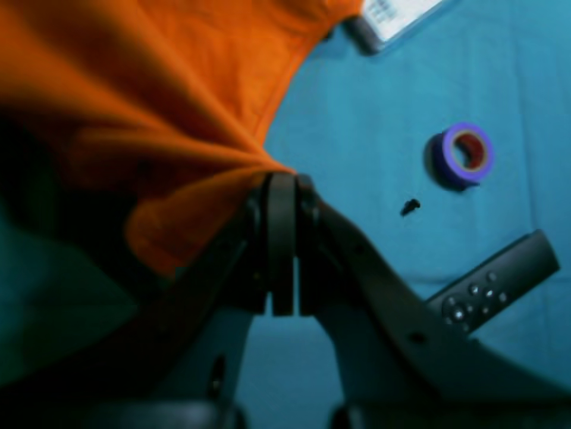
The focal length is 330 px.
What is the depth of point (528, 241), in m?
0.291
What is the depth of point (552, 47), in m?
0.349
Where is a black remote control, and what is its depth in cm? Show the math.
Location: (495, 288)
Endpoints: (482, 263), (509, 305)
Size in pixels = √((509 − 482)² + (305 − 263)²) = 50 px
Physical size ≈ 4.2 cm
Depth = focal length × physical size / size in pixels = 330 × 4.2 / 50 = 27.7 cm
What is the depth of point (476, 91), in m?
0.309
